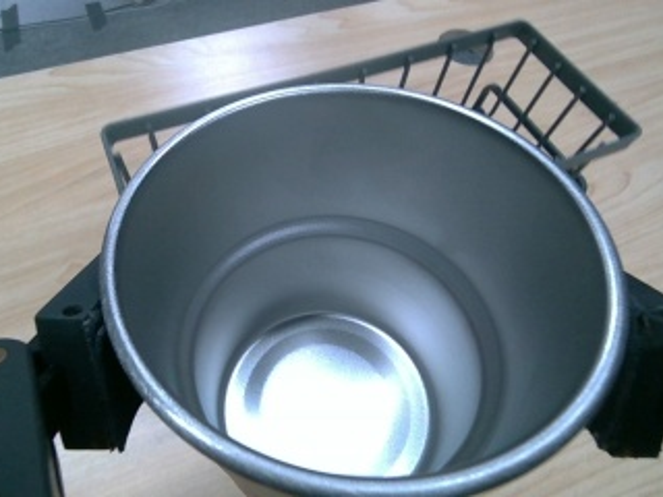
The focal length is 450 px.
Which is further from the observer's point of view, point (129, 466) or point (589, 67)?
point (589, 67)

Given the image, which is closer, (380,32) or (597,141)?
(597,141)

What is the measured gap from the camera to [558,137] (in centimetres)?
36.3

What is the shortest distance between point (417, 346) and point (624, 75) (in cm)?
40.5

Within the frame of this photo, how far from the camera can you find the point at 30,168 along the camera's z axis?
0.291 meters

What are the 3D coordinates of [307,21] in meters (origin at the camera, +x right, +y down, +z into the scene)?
(-0.022, -0.204, 0.403)

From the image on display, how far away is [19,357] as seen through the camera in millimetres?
61

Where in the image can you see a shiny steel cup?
[361, 301]

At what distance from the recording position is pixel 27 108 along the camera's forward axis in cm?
31.7

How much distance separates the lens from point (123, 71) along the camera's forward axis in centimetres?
34.7

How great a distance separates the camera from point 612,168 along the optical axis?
0.351 meters

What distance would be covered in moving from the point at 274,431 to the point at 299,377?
0.66 inches

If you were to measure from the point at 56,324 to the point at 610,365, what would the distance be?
80 mm

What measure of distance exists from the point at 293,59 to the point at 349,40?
0.185 feet

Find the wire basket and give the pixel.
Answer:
(579, 102)

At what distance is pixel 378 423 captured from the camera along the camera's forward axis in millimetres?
115

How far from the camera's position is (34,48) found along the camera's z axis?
1.209 meters

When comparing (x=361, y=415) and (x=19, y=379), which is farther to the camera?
(x=361, y=415)

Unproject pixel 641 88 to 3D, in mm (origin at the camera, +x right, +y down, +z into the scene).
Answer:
(261, -136, 403)
